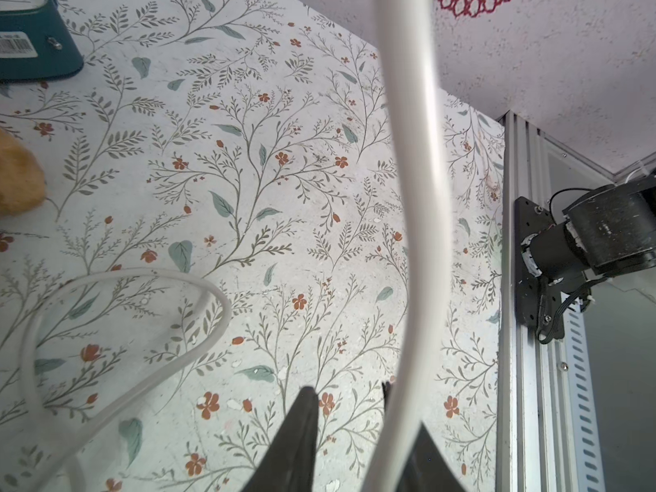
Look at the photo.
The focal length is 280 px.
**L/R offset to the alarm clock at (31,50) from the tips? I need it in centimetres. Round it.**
29 cm left

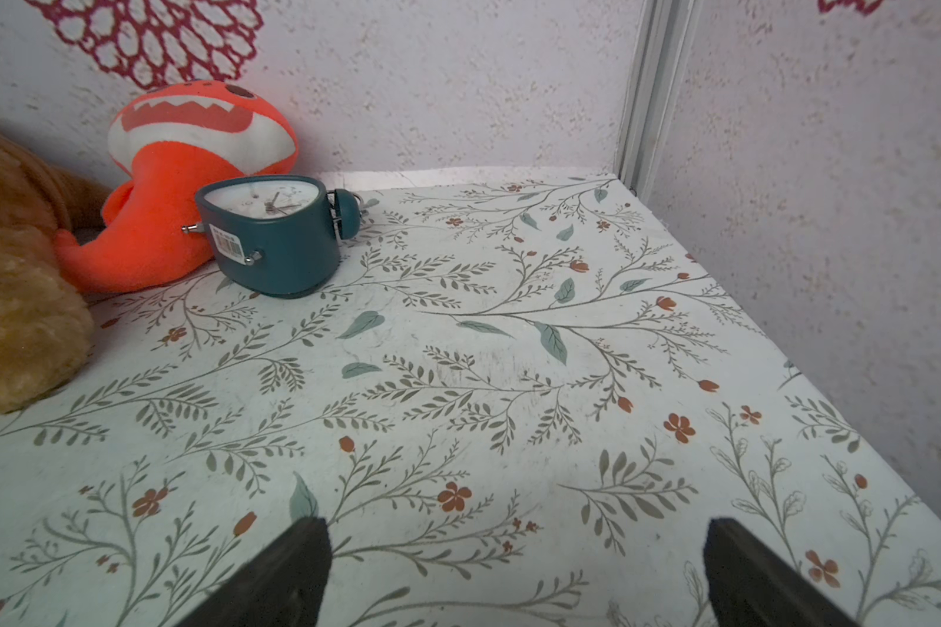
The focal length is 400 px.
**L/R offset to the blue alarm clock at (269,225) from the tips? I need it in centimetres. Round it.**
17 cm left

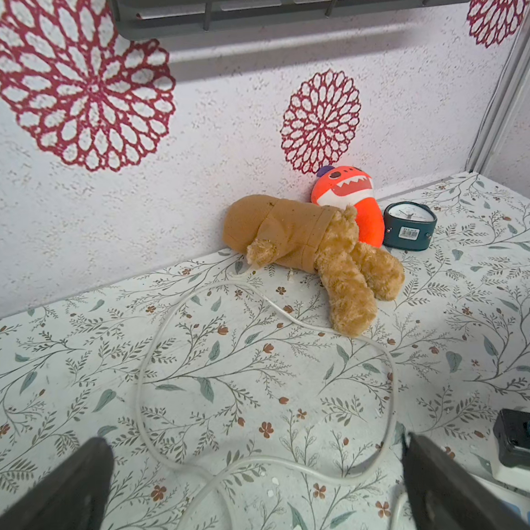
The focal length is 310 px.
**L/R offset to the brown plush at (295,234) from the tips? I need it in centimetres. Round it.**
4 cm right

